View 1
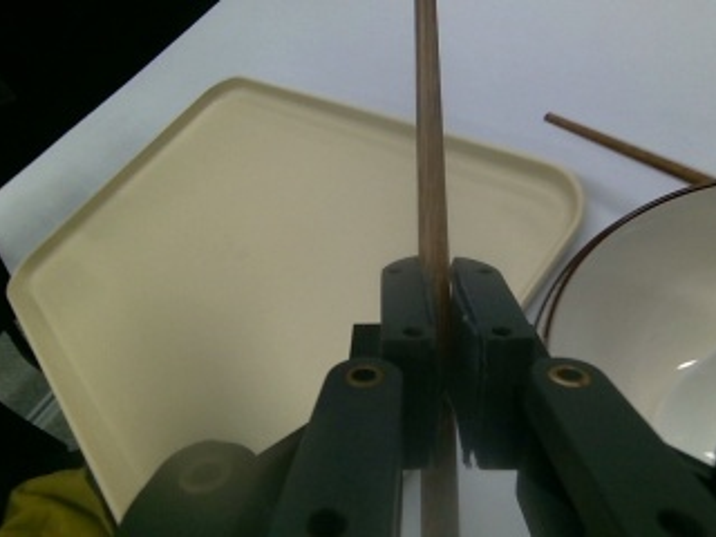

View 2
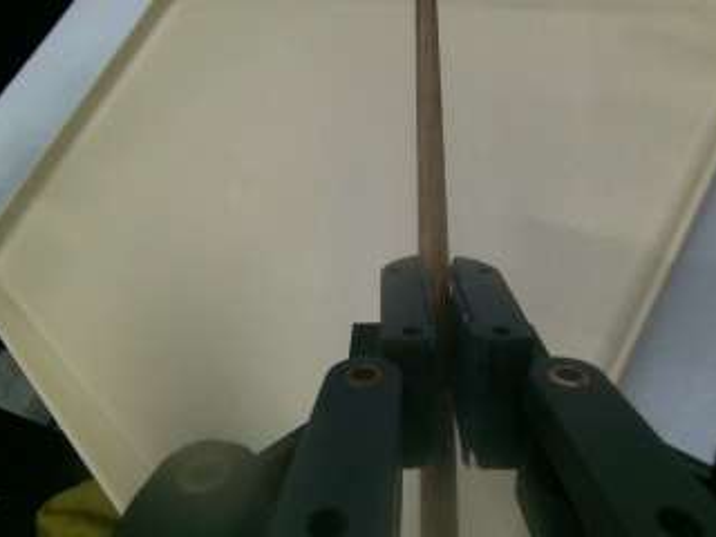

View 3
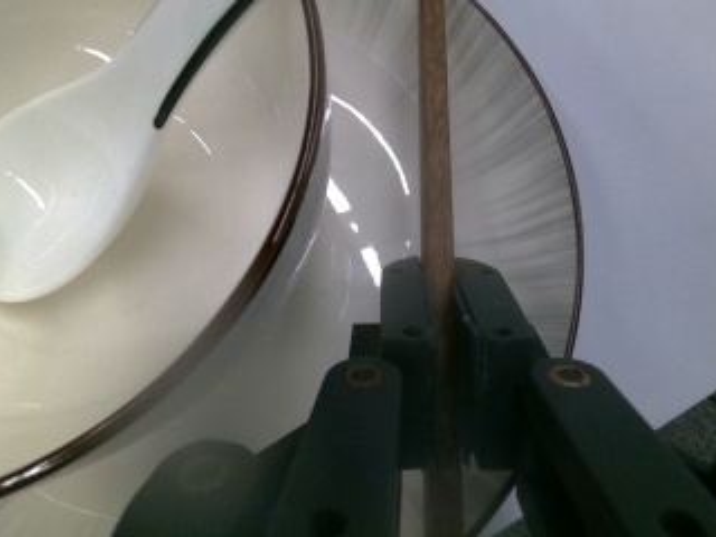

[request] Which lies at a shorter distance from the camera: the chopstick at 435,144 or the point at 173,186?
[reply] The chopstick at 435,144
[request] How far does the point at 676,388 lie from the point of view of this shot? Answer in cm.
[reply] 12.3 cm
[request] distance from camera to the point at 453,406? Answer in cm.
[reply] 9.1 cm
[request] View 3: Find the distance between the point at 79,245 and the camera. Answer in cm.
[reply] 11.6 cm
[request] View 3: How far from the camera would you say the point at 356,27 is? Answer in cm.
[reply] 14.7 cm
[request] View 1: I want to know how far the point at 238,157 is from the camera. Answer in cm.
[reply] 39.6 cm
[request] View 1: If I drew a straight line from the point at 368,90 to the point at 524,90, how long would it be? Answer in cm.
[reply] 12.5 cm
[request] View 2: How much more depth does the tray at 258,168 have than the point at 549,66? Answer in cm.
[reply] 6.7 cm
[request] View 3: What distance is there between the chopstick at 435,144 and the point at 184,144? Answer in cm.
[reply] 6.9 cm
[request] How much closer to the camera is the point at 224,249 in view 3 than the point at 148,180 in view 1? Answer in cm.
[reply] 31.1 cm
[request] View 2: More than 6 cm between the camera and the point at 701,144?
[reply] Yes
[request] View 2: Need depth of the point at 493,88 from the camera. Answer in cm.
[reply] 18.4 cm
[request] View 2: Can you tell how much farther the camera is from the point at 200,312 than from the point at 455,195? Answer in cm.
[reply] 4.9 cm
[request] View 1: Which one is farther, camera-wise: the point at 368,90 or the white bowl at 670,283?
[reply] The point at 368,90
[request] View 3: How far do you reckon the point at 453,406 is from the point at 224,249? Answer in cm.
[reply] 7.2 cm
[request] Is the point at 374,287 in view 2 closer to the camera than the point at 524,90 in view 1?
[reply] Yes
